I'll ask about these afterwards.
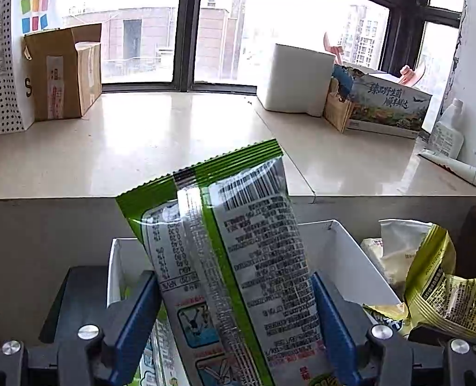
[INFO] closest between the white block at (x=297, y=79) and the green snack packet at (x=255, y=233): The green snack packet.
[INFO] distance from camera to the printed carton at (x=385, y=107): 68 cm.
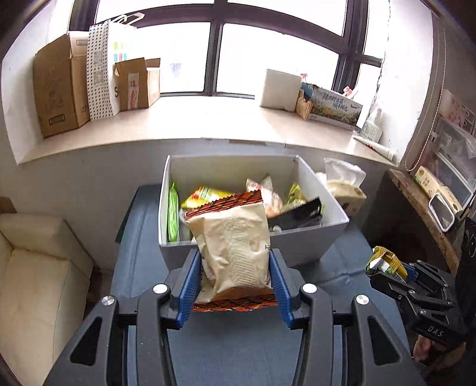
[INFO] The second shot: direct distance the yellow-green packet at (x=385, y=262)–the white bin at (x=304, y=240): 14 cm.
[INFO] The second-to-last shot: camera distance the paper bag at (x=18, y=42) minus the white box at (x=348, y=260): 6 cm.
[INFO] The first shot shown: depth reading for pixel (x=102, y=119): 56 cm.
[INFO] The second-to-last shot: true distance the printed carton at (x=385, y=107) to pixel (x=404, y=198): 35 cm.
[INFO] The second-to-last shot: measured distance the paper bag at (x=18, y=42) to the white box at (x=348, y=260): 74 cm.
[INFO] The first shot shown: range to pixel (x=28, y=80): 47 cm.
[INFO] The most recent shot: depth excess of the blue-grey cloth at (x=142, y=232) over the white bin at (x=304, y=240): 8 cm.
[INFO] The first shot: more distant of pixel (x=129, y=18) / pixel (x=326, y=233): Pixel (x=129, y=18).
